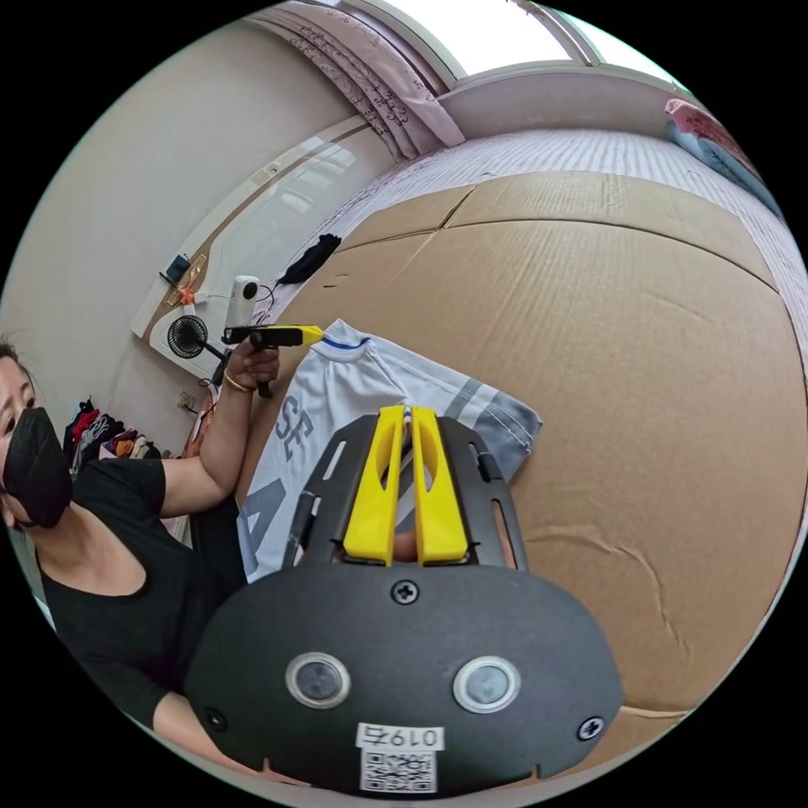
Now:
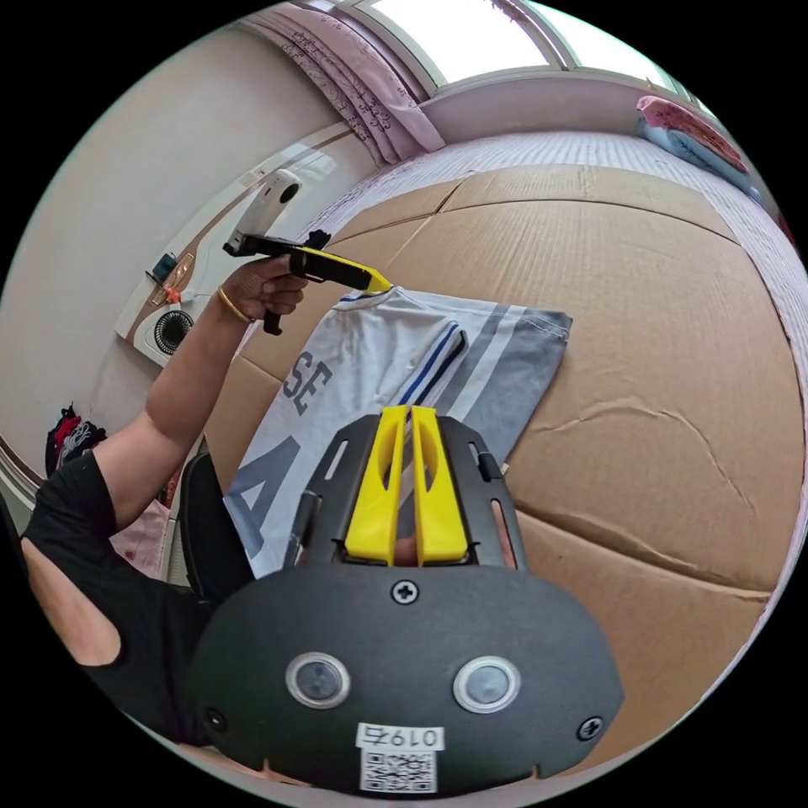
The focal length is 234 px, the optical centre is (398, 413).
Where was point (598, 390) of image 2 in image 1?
[556, 516]
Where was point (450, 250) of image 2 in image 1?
[444, 285]
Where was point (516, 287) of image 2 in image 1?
[502, 353]
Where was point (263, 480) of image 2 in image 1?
[259, 511]
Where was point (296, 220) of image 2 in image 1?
[312, 216]
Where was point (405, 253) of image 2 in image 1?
[400, 281]
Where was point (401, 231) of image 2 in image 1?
[402, 248]
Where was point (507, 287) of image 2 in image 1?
[492, 351]
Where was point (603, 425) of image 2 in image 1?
[547, 556]
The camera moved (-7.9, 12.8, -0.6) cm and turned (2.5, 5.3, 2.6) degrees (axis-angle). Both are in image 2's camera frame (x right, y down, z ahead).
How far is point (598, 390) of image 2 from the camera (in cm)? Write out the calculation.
Same point in image 1: (556, 516)
Lens distortion: too large to triangulate
Depth by eye ≈ 20.3 cm
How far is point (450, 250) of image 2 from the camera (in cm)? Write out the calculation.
Same point in image 1: (444, 285)
Lens distortion: too large to triangulate
Depth by eye ≈ 45.4 cm
